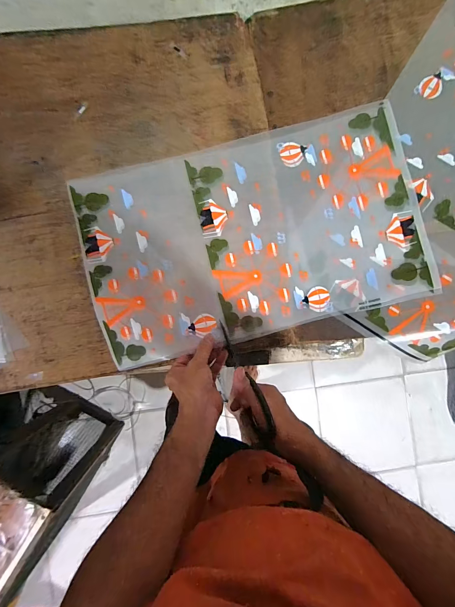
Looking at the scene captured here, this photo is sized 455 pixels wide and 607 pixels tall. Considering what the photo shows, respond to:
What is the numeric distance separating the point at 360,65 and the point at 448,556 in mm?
699

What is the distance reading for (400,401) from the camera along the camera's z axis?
1.309m

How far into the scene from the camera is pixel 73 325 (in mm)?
511

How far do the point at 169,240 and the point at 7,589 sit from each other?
0.889 metres

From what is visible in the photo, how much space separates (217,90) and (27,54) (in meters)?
0.324

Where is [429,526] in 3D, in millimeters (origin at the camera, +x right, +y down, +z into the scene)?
(216, 239, 312)

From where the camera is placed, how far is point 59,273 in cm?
50.8

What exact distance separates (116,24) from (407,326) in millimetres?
724

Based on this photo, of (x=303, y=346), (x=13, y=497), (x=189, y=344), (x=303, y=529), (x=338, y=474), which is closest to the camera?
(x=303, y=529)

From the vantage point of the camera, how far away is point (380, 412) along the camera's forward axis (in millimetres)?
1347

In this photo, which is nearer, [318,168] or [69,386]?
[318,168]

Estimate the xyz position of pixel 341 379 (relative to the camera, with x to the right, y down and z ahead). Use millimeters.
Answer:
(562, 377, 1443)

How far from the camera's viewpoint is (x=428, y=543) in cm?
30.0

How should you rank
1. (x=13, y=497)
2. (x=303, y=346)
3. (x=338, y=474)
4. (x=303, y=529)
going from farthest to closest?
(x=13, y=497), (x=303, y=346), (x=338, y=474), (x=303, y=529)

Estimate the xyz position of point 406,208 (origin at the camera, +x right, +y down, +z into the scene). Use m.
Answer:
(0.308, -0.163, 0.502)

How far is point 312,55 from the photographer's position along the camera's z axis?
20.52 inches

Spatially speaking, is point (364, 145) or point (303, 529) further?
point (364, 145)

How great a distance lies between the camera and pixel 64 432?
1.173 metres

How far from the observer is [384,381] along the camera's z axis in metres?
1.334

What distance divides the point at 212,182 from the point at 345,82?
11.48 inches

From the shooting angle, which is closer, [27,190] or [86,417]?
[27,190]

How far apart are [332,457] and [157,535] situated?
21.8cm

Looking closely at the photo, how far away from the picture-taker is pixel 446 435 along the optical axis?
1.303 m
